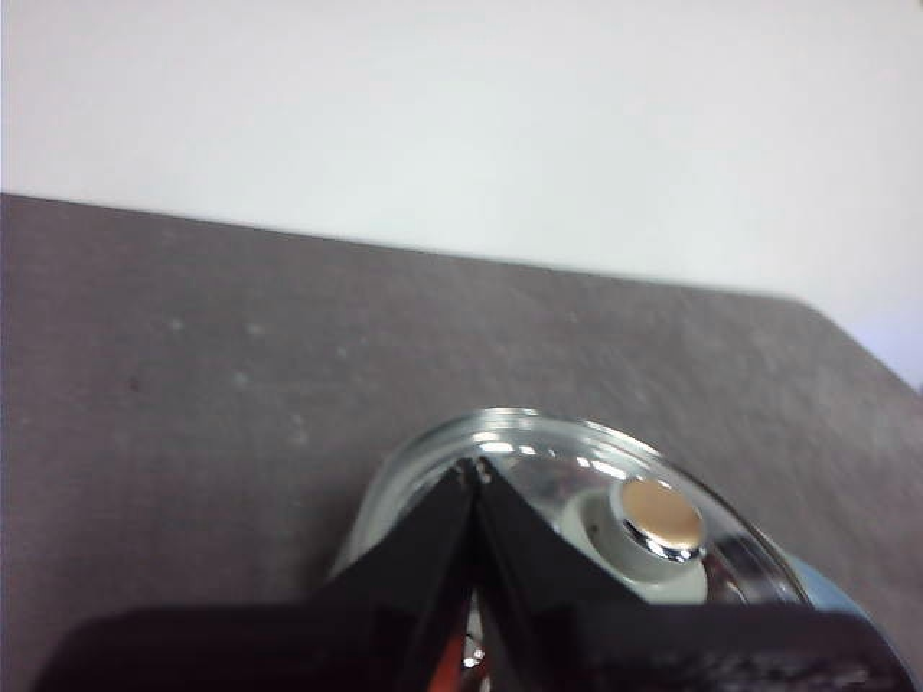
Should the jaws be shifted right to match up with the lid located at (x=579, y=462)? Yes
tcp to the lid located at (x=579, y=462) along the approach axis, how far ~23.6 cm
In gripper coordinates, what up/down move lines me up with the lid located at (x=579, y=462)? 13.5 cm down
